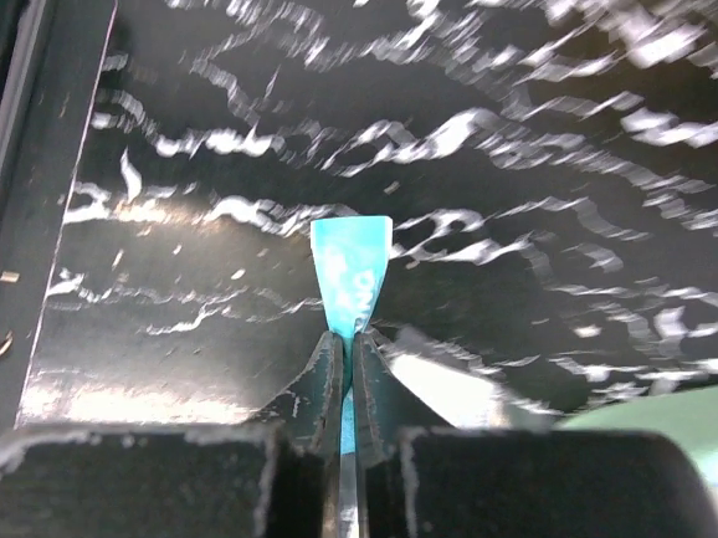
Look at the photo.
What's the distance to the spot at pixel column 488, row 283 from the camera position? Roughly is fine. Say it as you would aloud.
Two hundred forty-two millimetres
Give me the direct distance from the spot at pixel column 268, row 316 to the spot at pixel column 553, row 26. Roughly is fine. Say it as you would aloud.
Two hundred twenty-one millimetres
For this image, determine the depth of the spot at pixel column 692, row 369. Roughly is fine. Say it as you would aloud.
Two hundred fifty-one millimetres
